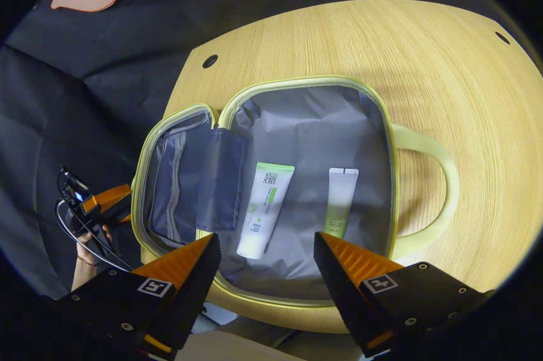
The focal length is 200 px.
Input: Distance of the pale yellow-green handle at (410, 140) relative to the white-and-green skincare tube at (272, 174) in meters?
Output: 0.196
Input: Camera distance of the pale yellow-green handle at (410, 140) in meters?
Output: 0.192
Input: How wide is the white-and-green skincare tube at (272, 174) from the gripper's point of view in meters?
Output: 0.045
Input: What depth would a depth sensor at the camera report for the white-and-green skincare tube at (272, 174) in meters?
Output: 0.287
